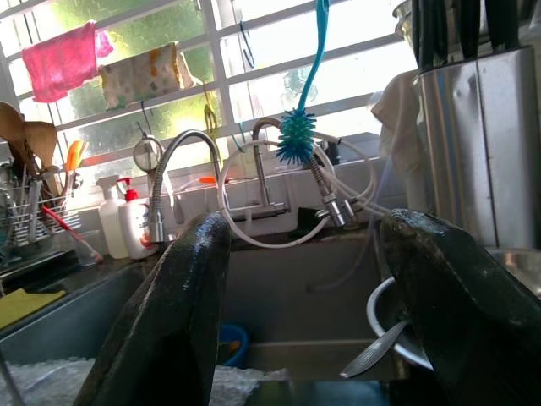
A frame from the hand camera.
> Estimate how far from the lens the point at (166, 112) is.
79.3 cm.
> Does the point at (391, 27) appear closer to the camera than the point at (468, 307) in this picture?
No.
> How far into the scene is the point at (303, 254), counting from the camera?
66.4 cm.
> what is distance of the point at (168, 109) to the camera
79.0 cm.
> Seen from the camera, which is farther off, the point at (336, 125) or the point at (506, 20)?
The point at (336, 125).
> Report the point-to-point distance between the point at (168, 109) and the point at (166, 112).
1.0 cm.
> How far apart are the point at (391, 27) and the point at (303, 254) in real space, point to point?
47.1 cm.
